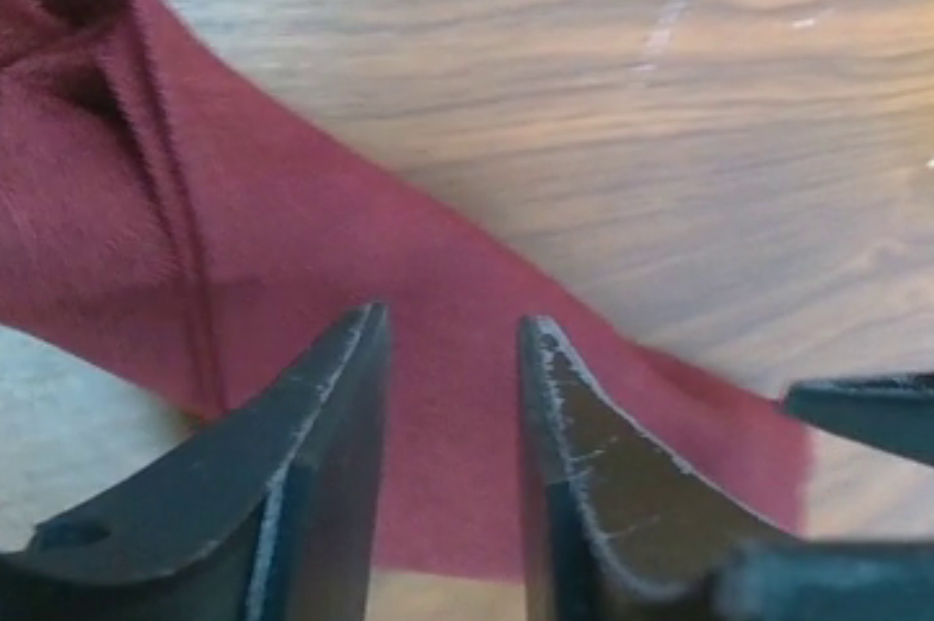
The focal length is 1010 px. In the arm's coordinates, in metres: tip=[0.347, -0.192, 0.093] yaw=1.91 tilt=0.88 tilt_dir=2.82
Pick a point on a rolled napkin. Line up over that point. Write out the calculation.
Rolled napkin: pixel (102, 187)
Spot straight below the gripper: (288, 254)
Offset right in the image ≈ -0.033 m
Offset up in the image ≈ 0.017 m
Image right, in the arm's axes = (cos(yaw), sin(yaw)) = (cos(1.91), sin(1.91)) = (-0.333, 0.943)
Image up, in the arm's axes = (-sin(yaw), cos(yaw)) = (-0.943, -0.333)
Move = offset right · image right + offset up · image up = -0.033 · (-0.333, 0.943) + 0.017 · (-0.943, -0.333) = (-0.005, -0.037) m
Target = tip + move = (0.347, -0.192) + (-0.005, -0.037) = (0.342, -0.229) m
Length of the move = √((-0.005)² + (-0.037)²) = 0.037 m
Lined up already (within 0.02 m)? 0.037 ≥ 0.02, so no
